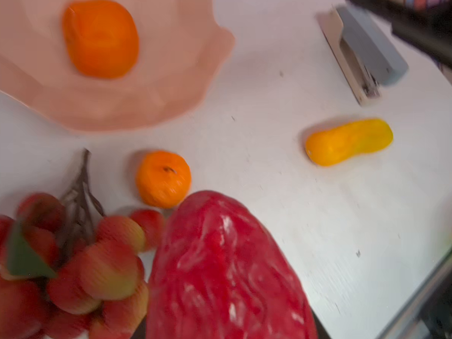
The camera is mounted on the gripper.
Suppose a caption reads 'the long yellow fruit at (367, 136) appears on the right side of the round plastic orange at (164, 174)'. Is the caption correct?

yes

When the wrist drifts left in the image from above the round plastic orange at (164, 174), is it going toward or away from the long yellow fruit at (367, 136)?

away from

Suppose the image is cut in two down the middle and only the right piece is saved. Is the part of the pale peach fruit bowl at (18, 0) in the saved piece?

no

